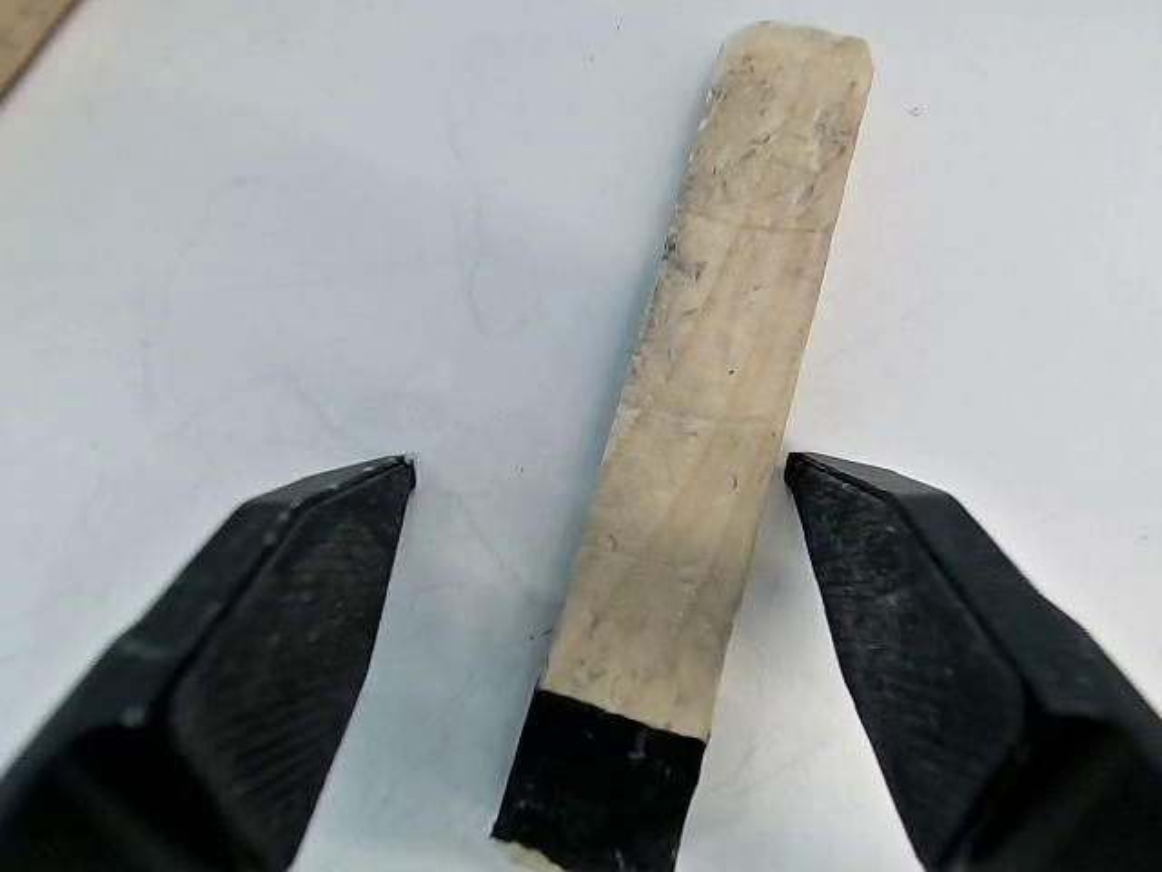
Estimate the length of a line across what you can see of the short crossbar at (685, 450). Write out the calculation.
Physical span ≈ 2.8 cm
Edges: (610, 430), (773, 473)
Span in the image = √((773 − 610)² + (473 − 430)²) = 169 px
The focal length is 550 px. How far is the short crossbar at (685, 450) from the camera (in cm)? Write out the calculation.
Distance = focal length × physical span ÷ span in the image = 550 × 2.8 ÷ 169 = 9.1 cm
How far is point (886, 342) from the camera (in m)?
0.11
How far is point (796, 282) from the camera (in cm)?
9.7
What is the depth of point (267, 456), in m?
0.11
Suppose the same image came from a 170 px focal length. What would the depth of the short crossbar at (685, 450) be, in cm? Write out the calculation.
Distance = focal length × physical span ÷ span in the image = 170 × 2.8 ÷ 169 = 2.8 cm
